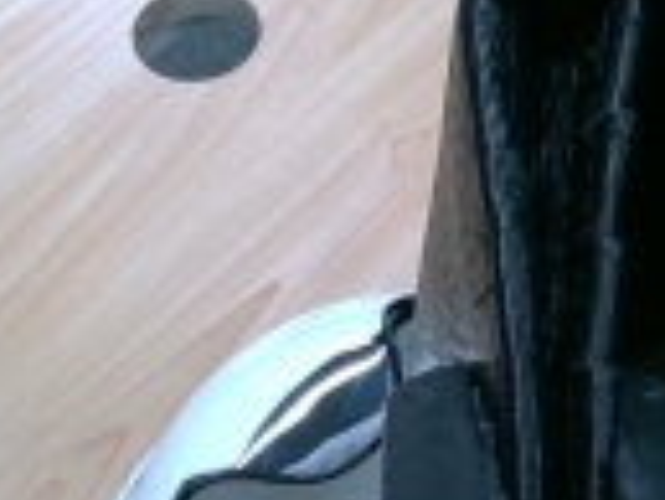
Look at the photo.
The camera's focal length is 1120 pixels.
- distance from camera to the spot at pixel <224, 394>: 24.5 cm.
- distance from camera to the spot at pixel <512, 270>: 9.5 cm.
- distance from camera to the spot at pixel <533, 378>: 9.2 cm.
- distance from camera to the spot at pixel <255, 167>: 41.6 cm.
